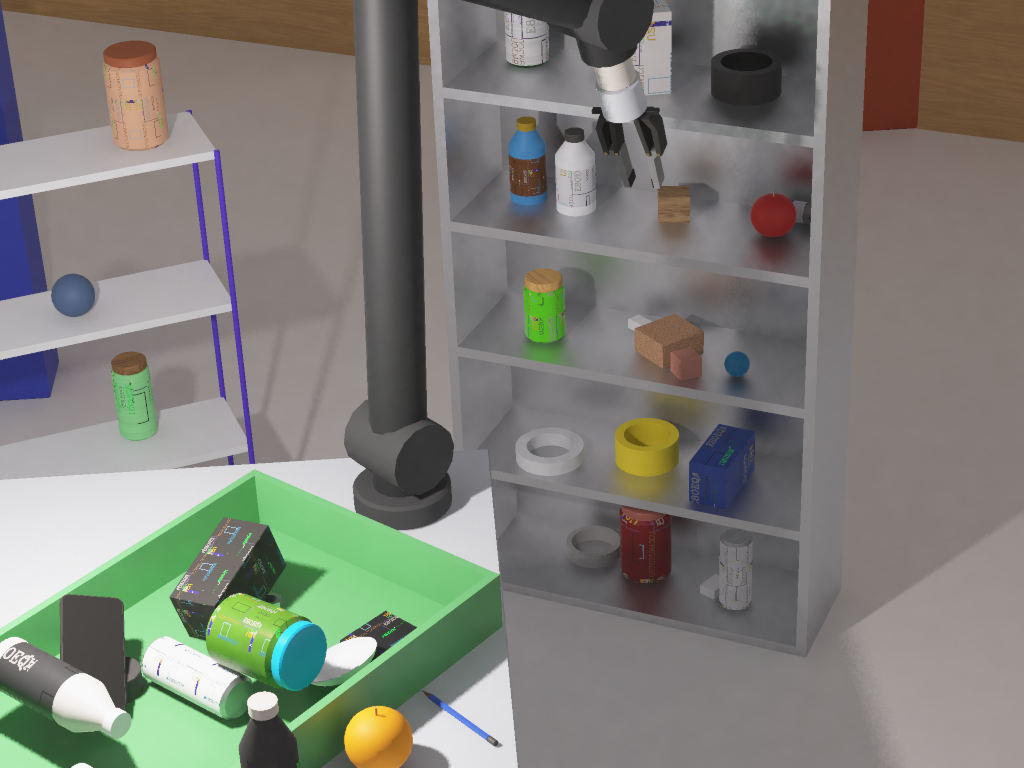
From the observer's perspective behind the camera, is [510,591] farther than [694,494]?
Yes

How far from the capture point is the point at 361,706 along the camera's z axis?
2407 mm

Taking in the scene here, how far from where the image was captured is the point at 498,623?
258.2cm

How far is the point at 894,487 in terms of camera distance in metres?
3.947

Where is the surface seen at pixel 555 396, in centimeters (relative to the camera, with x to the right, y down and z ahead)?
(7.4, 2.1, 372.9)

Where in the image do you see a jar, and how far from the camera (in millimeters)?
[266, 642], 2380 millimeters

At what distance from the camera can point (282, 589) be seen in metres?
2.668

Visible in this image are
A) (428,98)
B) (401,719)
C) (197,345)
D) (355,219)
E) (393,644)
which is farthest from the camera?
(428,98)

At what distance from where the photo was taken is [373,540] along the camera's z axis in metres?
2.661

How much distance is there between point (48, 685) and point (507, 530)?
1562mm

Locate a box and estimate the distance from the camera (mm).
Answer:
(227, 572), 2549 mm

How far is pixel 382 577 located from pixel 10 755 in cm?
50.8

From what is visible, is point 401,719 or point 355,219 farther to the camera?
point 355,219

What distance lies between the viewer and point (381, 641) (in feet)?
8.312

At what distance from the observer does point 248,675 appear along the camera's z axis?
242.0 centimetres

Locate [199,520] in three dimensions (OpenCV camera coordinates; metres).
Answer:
(-0.386, 0.169, 2.702)

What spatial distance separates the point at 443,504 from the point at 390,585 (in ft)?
0.538

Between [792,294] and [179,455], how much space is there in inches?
40.78

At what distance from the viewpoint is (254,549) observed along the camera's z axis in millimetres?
2573
